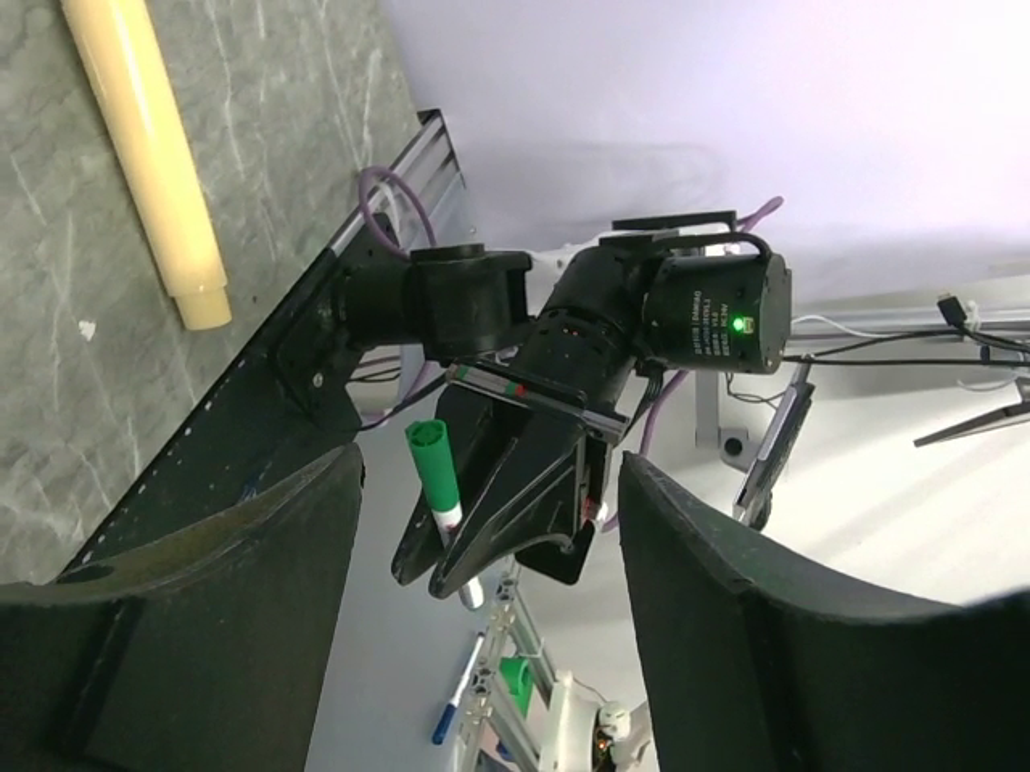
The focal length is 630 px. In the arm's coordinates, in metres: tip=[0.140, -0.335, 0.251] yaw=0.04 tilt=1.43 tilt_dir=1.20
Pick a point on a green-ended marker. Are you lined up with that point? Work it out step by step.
Green-ended marker: at (427, 435)
Going straight down, the gripper lands: left of the image
Offset right in the image ≈ 0.025 m
Offset up in the image ≈ 0.013 m
Image right, in the arm's axes = (cos(yaw), sin(yaw)) = (cos(0.04), sin(0.04)) = (0.999, 0.040)
Image up, in the arm's axes = (-sin(yaw), cos(yaw)) = (-0.040, 0.999)
Move = offset right × image right + offset up × image up = 0.025 × (0.999, 0.040) + 0.013 × (-0.040, 0.999) = (0.024, 0.014) m
Target = tip + move = (0.140, -0.335) + (0.024, 0.014) = (0.164, -0.321) m
Distance to move = √(0.024² + 0.014²) = 0.028 m
Lined up (within 0.02 m)? 0.028 ≥ 0.02, so no
